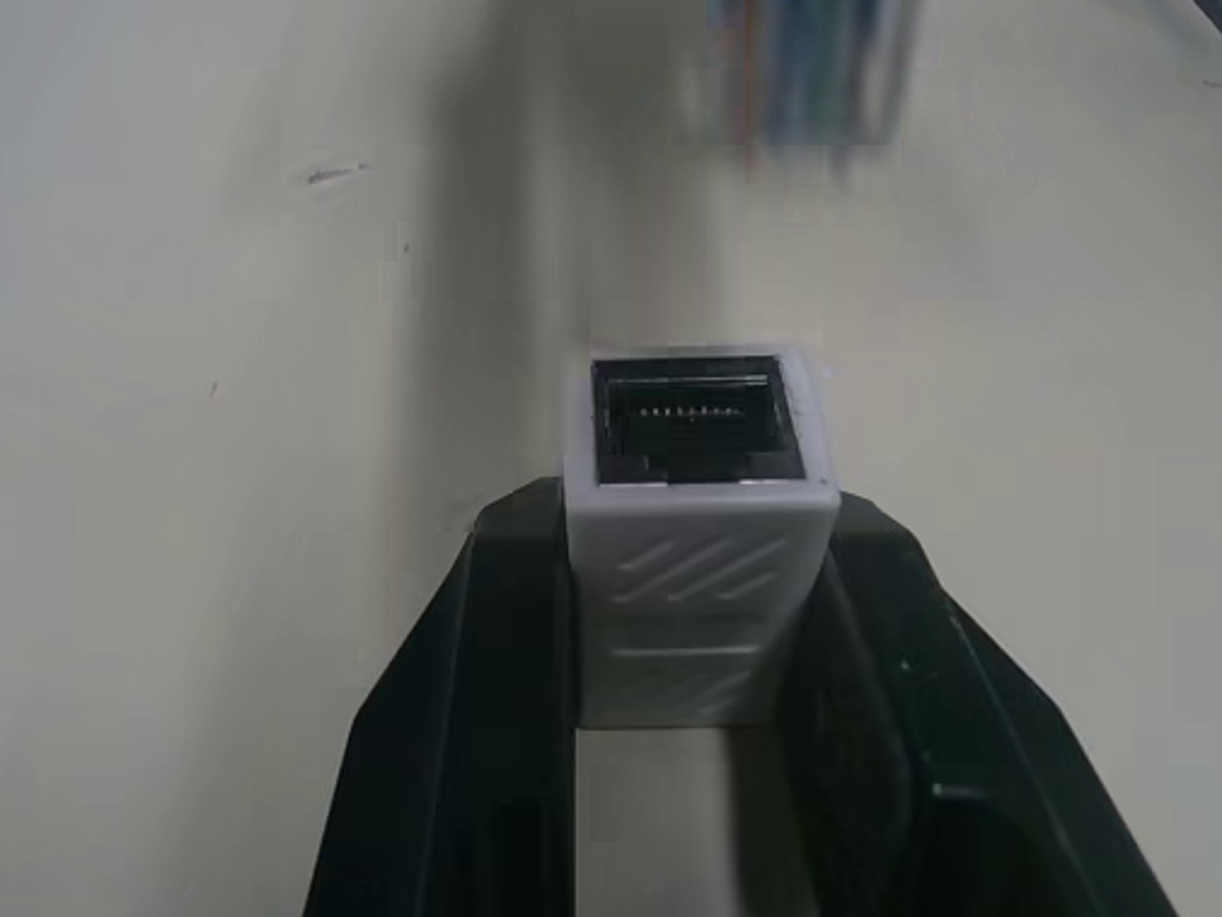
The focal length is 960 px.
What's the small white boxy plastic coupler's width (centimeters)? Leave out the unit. 2.0
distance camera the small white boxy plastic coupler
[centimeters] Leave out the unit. 7.2
